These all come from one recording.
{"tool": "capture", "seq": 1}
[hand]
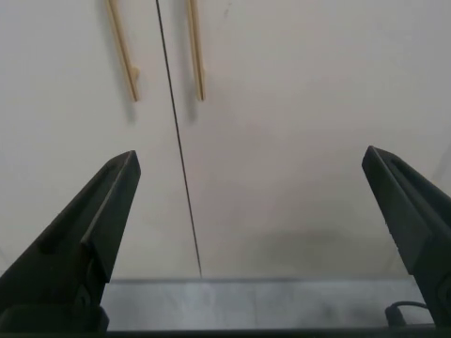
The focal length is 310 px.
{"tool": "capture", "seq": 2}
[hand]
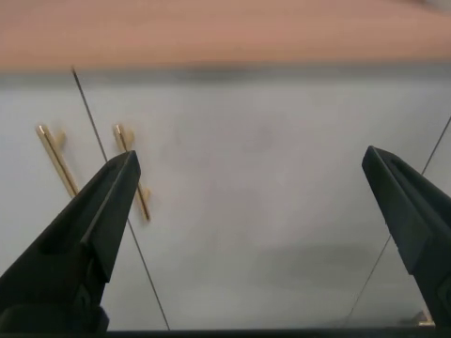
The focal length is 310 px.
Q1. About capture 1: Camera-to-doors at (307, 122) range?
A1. about 41.8 centimeters

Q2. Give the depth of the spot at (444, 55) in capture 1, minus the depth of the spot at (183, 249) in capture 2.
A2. -13.1 centimeters

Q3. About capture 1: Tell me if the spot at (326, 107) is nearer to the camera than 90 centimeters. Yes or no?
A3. yes

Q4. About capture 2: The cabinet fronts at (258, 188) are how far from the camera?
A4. about 39.8 centimeters

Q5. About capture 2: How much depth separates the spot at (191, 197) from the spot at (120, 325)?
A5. about 27.0 centimeters

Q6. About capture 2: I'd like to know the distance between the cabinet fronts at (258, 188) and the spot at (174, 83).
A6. about 17.5 centimeters

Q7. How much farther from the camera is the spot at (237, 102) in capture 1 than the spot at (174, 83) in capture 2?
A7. 9.7 centimeters

